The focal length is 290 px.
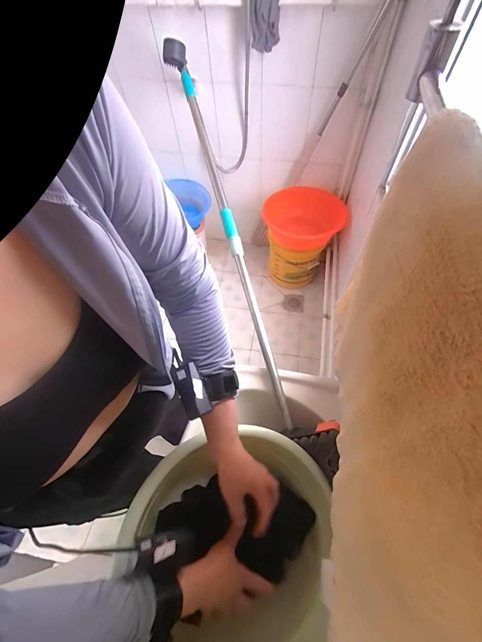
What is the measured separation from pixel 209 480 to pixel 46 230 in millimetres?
502

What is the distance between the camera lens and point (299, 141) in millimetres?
1224

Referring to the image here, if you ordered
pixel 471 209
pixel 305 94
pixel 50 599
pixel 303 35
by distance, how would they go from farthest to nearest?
pixel 305 94, pixel 303 35, pixel 50 599, pixel 471 209

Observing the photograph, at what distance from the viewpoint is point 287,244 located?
1264mm

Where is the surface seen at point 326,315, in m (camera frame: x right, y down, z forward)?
(0.410, -0.021, 1.390)

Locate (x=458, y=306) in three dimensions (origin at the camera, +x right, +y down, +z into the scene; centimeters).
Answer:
(9.7, -0.6, 12.8)

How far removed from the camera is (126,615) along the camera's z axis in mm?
292

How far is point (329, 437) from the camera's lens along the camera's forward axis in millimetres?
480

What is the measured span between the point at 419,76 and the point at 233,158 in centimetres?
125.3

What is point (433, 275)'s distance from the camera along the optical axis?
15.2 centimetres

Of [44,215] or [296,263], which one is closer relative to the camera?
[44,215]

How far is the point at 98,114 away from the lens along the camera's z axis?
0.193 meters

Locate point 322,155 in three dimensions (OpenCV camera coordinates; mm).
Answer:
(339, -682, 1216)

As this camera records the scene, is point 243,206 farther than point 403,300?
Yes

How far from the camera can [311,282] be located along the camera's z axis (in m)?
1.630

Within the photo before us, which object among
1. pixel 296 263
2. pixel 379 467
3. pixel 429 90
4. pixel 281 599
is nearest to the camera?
pixel 379 467

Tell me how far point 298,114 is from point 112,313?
4.091 feet

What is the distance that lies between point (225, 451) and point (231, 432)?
3.0cm

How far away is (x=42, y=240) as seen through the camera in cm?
19.2

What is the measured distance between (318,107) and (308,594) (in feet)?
4.531

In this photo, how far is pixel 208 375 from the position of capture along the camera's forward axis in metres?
0.397

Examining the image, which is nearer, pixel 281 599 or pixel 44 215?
pixel 44 215

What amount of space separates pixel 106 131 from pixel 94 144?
0.013 metres
